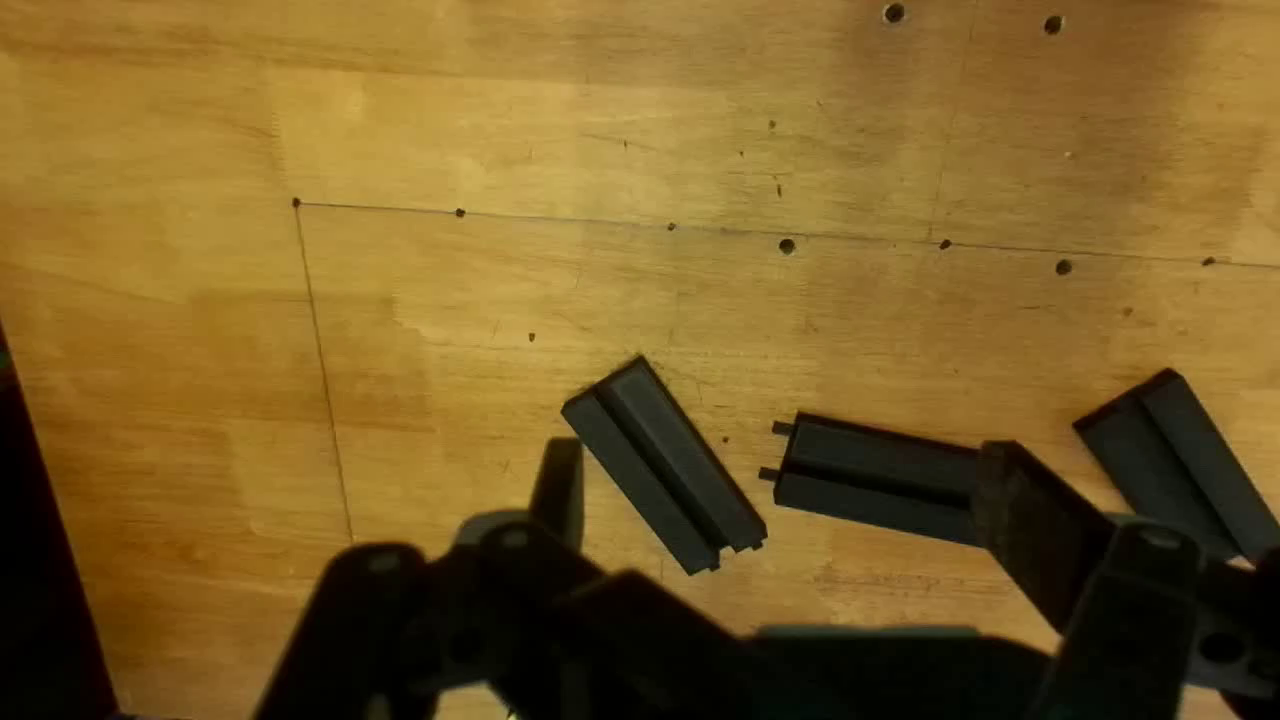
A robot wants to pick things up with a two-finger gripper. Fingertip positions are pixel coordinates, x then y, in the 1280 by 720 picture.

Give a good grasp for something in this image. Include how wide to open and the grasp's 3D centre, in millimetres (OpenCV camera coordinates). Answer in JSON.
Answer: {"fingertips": [[855, 526], [893, 415]], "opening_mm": 86, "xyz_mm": [152, 72, 483]}

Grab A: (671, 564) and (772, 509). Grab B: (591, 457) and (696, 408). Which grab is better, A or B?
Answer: B

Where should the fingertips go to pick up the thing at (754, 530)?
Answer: [[619, 499], [724, 442]]

